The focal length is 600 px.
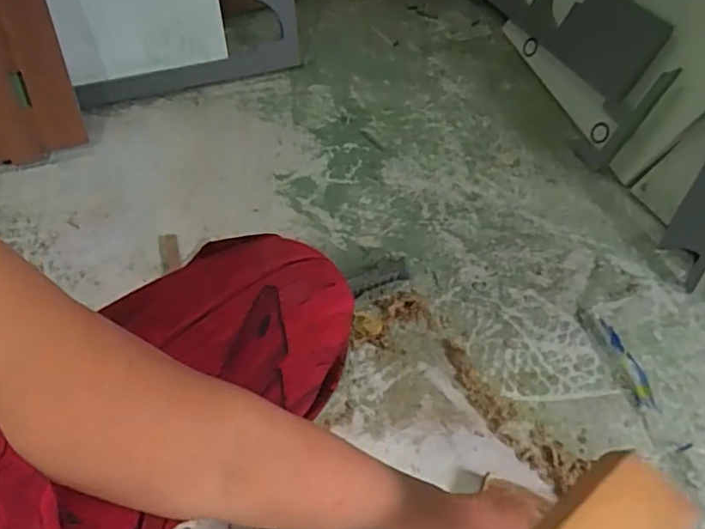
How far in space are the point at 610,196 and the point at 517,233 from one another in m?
0.185

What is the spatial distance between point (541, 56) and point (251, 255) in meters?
0.850

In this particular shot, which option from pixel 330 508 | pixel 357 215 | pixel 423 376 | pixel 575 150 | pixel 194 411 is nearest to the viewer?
pixel 194 411

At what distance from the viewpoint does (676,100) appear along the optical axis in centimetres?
91.4

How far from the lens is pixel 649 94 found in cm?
92.9

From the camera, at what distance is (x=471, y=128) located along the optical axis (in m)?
1.032

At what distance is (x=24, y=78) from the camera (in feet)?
2.794

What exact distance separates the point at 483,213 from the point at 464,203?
0.103 ft

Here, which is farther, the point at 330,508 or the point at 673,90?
the point at 673,90

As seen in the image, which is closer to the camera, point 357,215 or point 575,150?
point 357,215

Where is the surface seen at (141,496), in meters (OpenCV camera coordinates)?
(-0.111, 0.122, 0.307)

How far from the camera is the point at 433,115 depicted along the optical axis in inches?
41.02

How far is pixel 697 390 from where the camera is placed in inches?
31.04

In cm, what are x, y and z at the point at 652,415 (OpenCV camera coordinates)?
(36.4, 18.4, 76.1)

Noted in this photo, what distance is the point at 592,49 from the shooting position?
3.230ft

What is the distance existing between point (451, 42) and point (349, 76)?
0.235 m

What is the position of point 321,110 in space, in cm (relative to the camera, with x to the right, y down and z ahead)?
(-5.5, -26.4, 101.7)

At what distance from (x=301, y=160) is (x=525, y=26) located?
0.543 meters

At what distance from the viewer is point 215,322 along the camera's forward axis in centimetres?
39.9

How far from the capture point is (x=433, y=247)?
2.862 ft

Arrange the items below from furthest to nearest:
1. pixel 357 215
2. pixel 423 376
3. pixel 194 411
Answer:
pixel 357 215
pixel 423 376
pixel 194 411

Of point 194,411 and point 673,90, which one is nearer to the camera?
point 194,411

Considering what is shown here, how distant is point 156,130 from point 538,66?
67.8 cm
